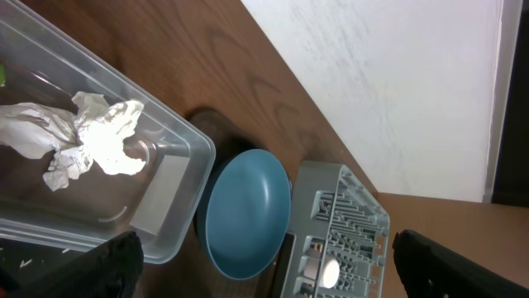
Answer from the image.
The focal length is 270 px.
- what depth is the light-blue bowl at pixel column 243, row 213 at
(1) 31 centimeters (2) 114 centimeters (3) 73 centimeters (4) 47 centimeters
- 4
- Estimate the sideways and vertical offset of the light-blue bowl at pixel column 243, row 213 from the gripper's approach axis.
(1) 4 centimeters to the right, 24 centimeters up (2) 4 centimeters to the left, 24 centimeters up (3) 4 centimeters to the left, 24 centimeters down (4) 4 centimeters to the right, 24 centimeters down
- 3
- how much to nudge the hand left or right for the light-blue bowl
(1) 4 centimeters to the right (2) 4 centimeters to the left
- 2
